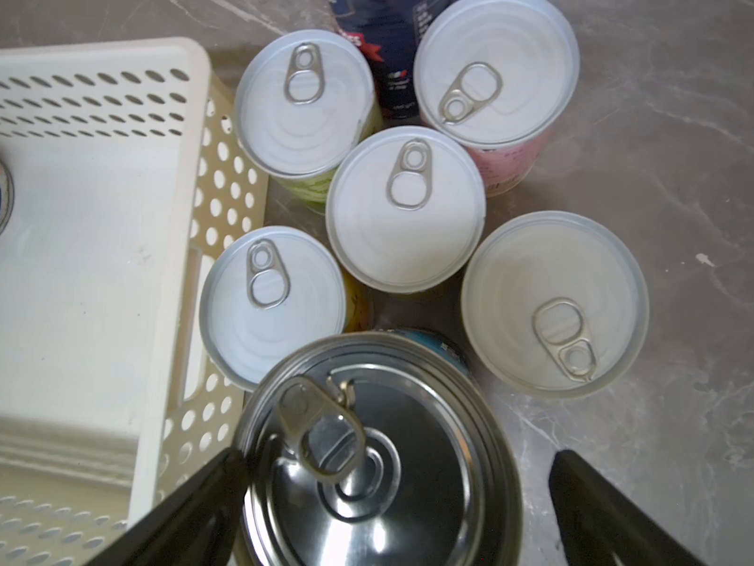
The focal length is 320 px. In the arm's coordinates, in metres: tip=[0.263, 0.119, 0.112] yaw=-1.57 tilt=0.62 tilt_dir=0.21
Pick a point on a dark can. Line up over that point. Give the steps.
Dark can: at (383, 26)
Going straight down, the gripper lands at: (393, 467)
Gap right in the image ~ -0.011 m
Gap up in the image ~ 0.173 m
Image right, in the arm's axes = (cos(yaw), sin(yaw)) = (cos(-1.57), sin(-1.57)) = (0.001, -1.000)
Image up, in the arm's axes = (-sin(yaw), cos(yaw)) = (1.000, 0.001)
Move = gap right * image right + gap up * image up = -0.011 * (0.001, -1.000) + 0.173 * (1.000, 0.001) = (0.173, 0.011) m
Target = tip + move = (0.263, 0.119) + (0.173, 0.011) = (0.436, 0.130) m
Distance to move = sqrt(0.173**2 + 0.011**2) = 0.173 m
Lined up already (within 0.02 m)? 0.173 >= 0.02, so no
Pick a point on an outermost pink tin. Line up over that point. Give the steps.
Outermost pink tin: at (496, 65)
Going straight down, the gripper lands at: (393, 467)
Gap right in the image ~ 0.042 m
Gap up in the image ~ 0.155 m
Image right, in the arm's axes = (cos(yaw), sin(yaw)) = (cos(-1.57), sin(-1.57)) = (0.001, -1.000)
Image up, in the arm's axes = (-sin(yaw), cos(yaw)) = (1.000, 0.001)
Move = gap right * image right + gap up * image up = 0.042 * (0.001, -1.000) + 0.155 * (1.000, 0.001) = (0.155, -0.042) m
Target = tip + move = (0.263, 0.119) + (0.155, -0.042) = (0.418, 0.077) m
Distance to move = sqrt(0.155**2 + (-0.042)**2) = 0.161 m
Lined up already (within 0.02 m)? 0.161 >= 0.02, so no
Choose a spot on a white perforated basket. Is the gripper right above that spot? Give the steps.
White perforated basket: at (85, 405)
Going straight down, the gripper lands at: (393, 467)
Gap right in the image ~ -0.244 m
Gap up in the image ~ -0.014 m, after correcting for the viewing angle (in raw pixels, the point is above the landing spot)
Image right, in the arm's axes = (cos(yaw), sin(yaw)) = (cos(-1.57), sin(-1.57)) = (0.001, -1.000)
Image up, in the arm's axes = (-sin(yaw), cos(yaw)) = (1.000, 0.001)
Move = gap right * image right + gap up * image up = -0.244 * (0.001, -1.000) + (-0.014) * (1.000, 0.001) = (-0.014, 0.244) m
Target = tip + move = (0.263, 0.119) + (-0.014, 0.244) = (0.249, 0.363) m
Distance to move = sqrt((-0.014)**2 + 0.244**2) = 0.244 m
Lined up (within 0.02 m)? 0.244 >= 0.02, so no
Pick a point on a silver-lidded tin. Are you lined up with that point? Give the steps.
Silver-lidded tin: at (424, 503)
Going straight down, the gripper lands at: (393, 467)
Gap right in the image ~ 0.010 m
Gap up in the image ~ -0.005 m
Image right, in the arm's axes = (cos(yaw), sin(yaw)) = (cos(-1.57), sin(-1.57)) = (0.001, -1.000)
Image up, in the arm's axes = (-sin(yaw), cos(yaw)) = (1.000, 0.001)
Move = gap right * image right + gap up * image up = 0.010 * (0.001, -1.000) + (-0.005) * (1.000, 0.001) = (-0.005, -0.010) m
Target = tip + move = (0.263, 0.119) + (-0.005, -0.010) = (0.258, 0.109) m
Distance to move = sqrt((-0.005)**2 + (-0.010)**2) = 0.011 m
Lined up (within 0.02 m)? 0.011 < 0.02, so yes
